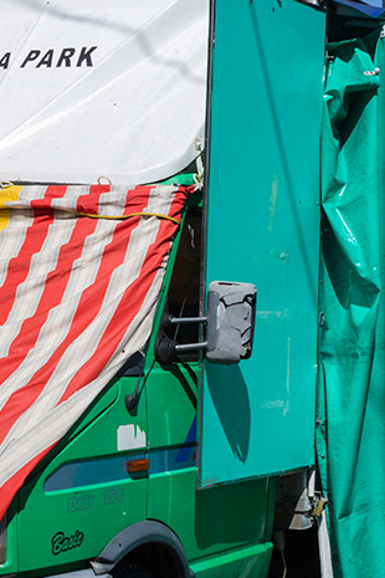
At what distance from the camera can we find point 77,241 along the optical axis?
5.14m

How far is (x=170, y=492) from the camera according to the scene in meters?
5.17

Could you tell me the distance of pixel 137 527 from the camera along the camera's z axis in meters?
4.88

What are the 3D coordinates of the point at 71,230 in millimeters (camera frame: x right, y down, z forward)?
(-509, -245, 5173)

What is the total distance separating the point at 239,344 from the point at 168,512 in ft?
2.60

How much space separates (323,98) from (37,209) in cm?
166

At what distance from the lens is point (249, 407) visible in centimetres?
541

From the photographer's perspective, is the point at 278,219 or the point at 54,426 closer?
the point at 54,426

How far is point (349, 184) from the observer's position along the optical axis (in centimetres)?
616

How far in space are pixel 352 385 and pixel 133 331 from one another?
154 cm

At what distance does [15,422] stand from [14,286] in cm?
80

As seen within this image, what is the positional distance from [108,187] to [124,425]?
3.38 ft

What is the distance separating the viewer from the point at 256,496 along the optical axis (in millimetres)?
5827

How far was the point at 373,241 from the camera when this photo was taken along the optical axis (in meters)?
6.07

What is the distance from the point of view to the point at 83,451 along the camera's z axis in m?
4.61

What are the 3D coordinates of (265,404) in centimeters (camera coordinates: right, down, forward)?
(33, 52, 555)

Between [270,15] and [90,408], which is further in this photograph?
[270,15]

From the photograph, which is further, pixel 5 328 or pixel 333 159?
pixel 333 159

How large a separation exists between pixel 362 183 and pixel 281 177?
644mm

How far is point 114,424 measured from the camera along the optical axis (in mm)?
4806

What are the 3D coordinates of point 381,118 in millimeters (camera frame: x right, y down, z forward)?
(944, -848, 6145)
